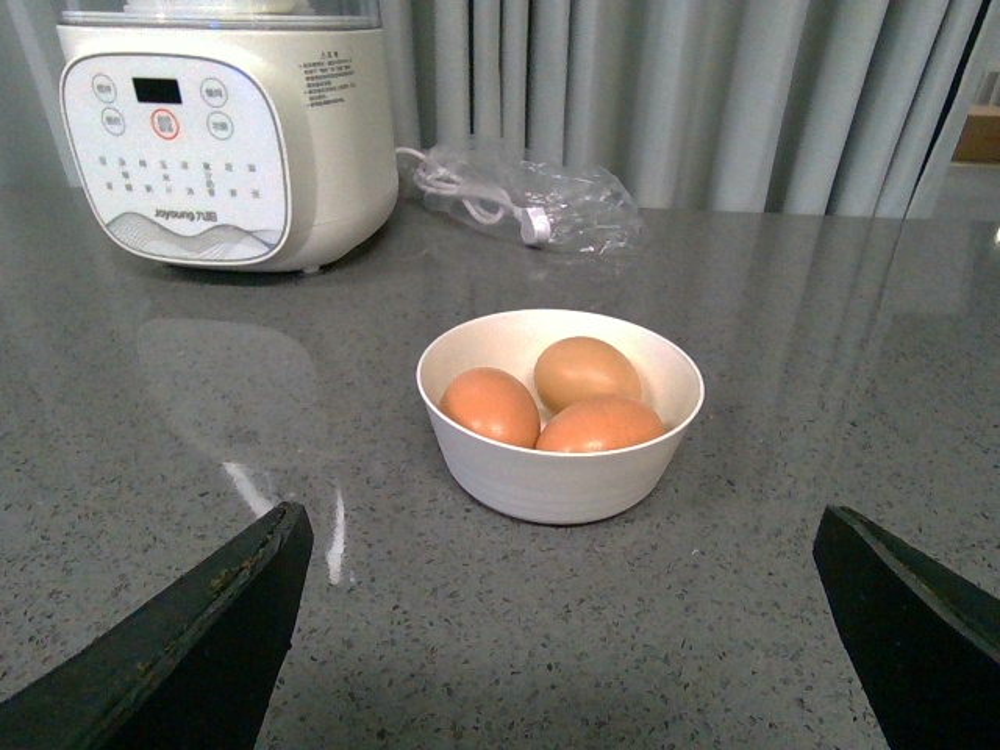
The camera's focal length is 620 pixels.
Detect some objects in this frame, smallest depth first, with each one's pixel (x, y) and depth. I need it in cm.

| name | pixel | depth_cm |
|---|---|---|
| white bowl | [527, 485] | 22.8 |
| brown egg | [603, 422] | 23.6 |
| brown egg | [491, 403] | 25.1 |
| brown egg | [574, 369] | 27.9 |
| white kitchen appliance | [233, 135] | 38.5 |
| clear plastic bag | [488, 186] | 59.2 |
| white power cord | [488, 205] | 59.7 |
| gray curtain | [803, 107] | 62.4 |
| gray curtain | [33, 144] | 69.4 |

